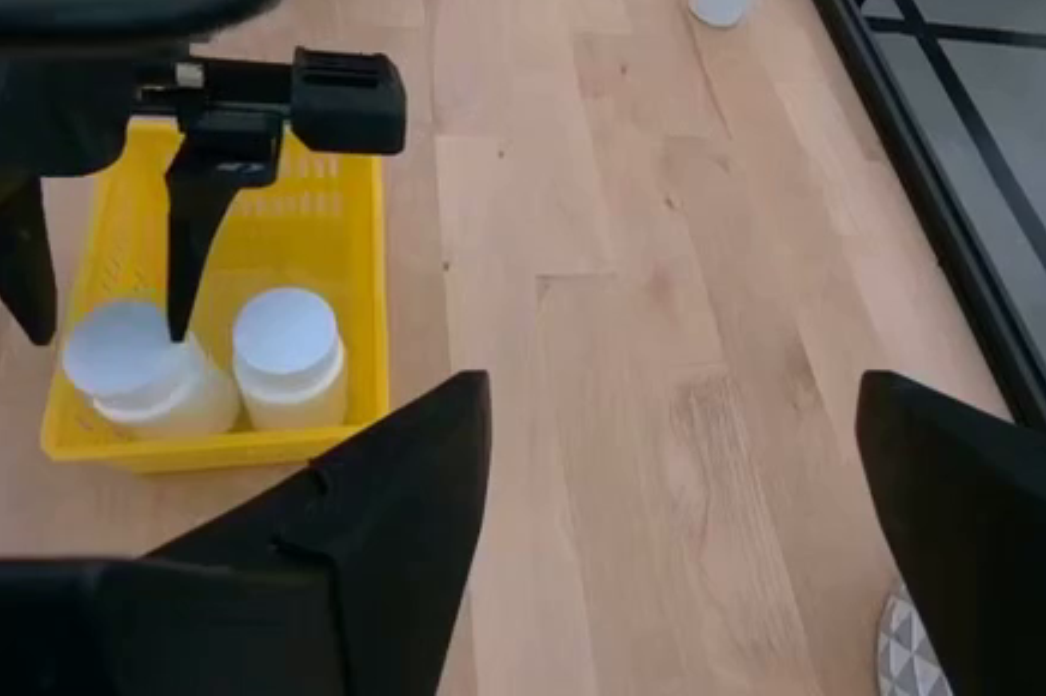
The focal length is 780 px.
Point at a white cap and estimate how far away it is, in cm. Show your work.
Location: (286, 339)
Opposite edges: (233, 339), (339, 339)
Size in pixels = 339 - 233 = 106 px
Real size ~ 3.6 cm
Depth = focal length * real size / size in pixels = 780 * 3.6 / 106 = 26.5 cm
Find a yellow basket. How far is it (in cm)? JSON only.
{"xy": [301, 231], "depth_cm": 38.4}
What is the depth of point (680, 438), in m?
0.373
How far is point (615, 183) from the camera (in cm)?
45.6
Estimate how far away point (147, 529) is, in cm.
29.9
